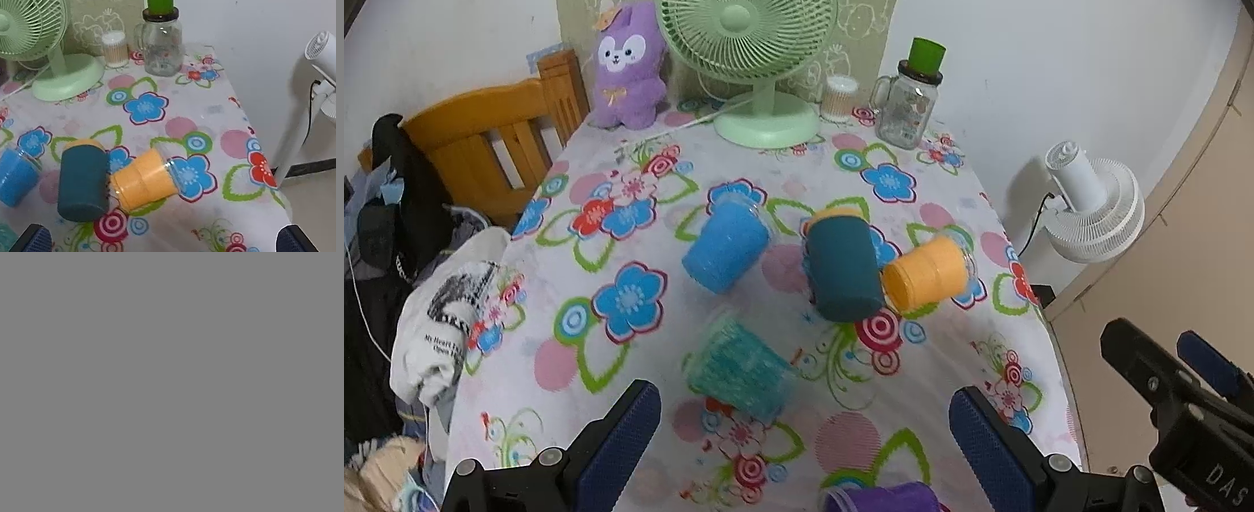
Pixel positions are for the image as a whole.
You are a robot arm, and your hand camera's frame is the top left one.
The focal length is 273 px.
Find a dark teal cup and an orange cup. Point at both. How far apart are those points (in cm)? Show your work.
Dark teal cup: at (82, 182), depth ≈ 33.6 cm
Orange cup: at (146, 179), depth ≈ 32.9 cm
Gap in the image plane ≈ 8.2 cm
Depth gap = 33.6 - 32.9 = 0.7 cm
Distance = √(gap in the image plane² + depth gap²) = √(8.2² + 0.7²) = 8.2 cm
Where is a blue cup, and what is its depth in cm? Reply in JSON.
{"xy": [12, 177], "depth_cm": 34.9}
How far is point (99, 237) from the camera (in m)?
0.34
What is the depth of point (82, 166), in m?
0.35
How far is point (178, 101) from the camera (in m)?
0.51
